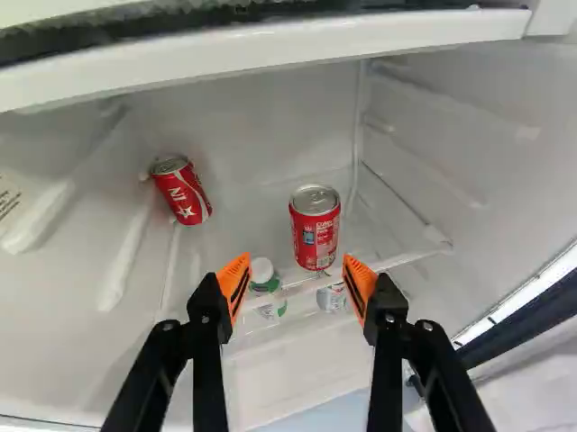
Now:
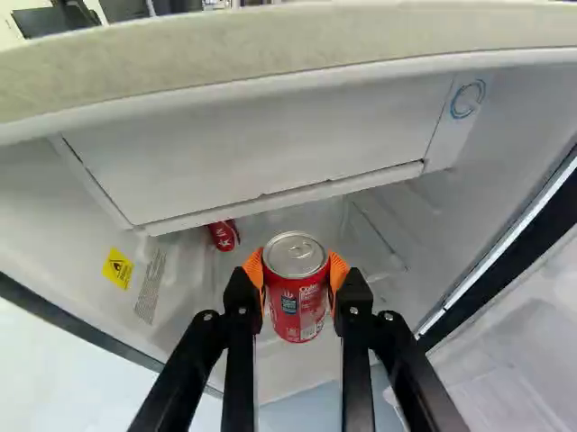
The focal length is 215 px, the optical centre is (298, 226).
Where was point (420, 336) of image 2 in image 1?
[465, 344]
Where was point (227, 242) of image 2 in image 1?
[190, 211]
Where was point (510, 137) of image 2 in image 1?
out of view
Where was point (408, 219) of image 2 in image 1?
[461, 164]
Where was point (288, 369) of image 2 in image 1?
[281, 383]
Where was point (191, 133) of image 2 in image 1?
out of view
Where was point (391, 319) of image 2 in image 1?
on the gripper
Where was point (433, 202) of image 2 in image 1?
[519, 117]
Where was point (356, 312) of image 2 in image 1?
on the gripper
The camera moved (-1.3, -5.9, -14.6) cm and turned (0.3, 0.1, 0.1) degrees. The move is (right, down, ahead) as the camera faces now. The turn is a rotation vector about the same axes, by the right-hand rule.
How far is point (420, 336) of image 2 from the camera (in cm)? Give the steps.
Match in image 1: (465, 344)
Lens distortion: small
Corrected for the turn = (465, 344) rotated by (-0.3, -0.1, -0.1) degrees = (465, 345)
Disparity in x = 465 - 420 = 45 px
Pixels from centre = 465 - 298 = 167 px
Depth = (focal length * move right - pixels from centre * move ahead) / disparity = (215 * (-1.3) - 167 * (-14.6)) / 45 = (-279.5 - (-2438.2)) / 45 = 2158.7 / 45 = 48.0 cm
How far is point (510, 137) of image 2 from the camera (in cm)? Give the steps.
Match in image 1: out of view, so can't triangulate
Depth: about 21.2 cm
